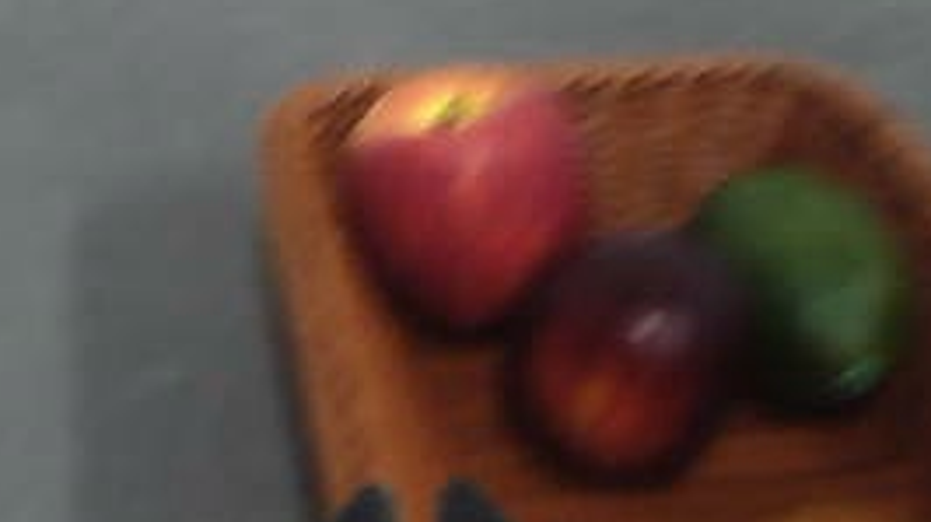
- Were the wrist camera rolled upside down about its lens axis, would the dark red fruit at pixel column 628, row 348 show up to the left or right of the green fruit at pixel column 817, row 253?
= right
- If the image were displayed upside down on a monitor, which of the dark red fruit at pixel column 628, row 348 or the green fruit at pixel column 817, row 253 would a viewer see further up the screen?
= the dark red fruit
- If each half of the frame held a separate inventory, which half's inventory, left or right, would contain the green fruit at pixel column 817, row 253?
= right
